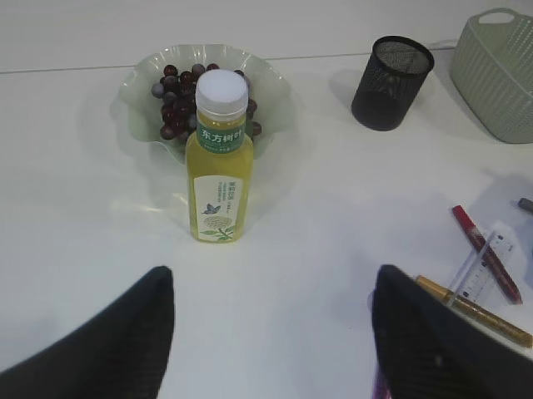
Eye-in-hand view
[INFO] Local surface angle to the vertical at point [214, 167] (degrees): 24°
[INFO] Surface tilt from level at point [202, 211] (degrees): 90°
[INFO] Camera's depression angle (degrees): 55°
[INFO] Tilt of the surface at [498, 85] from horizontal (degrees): 82°
